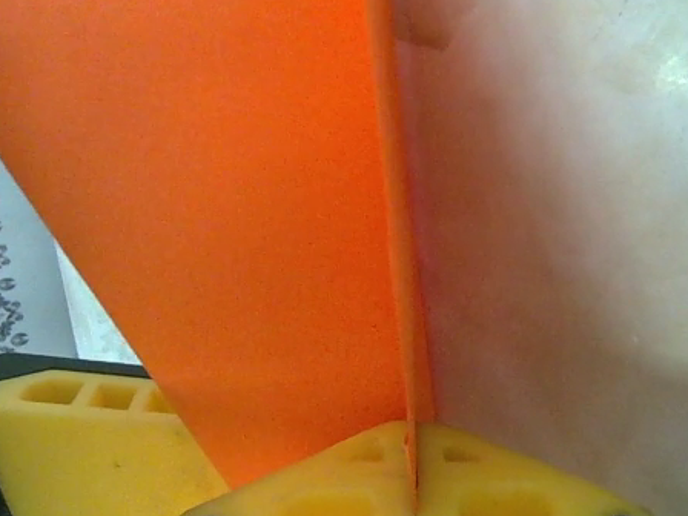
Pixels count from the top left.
The z-distance from the camera to the paper plane seen at column 223, row 158 is 10 cm.
Getting the TCP in line with the paper plane seen at column 223, row 158 takes 3 cm to the left and 4 cm up.
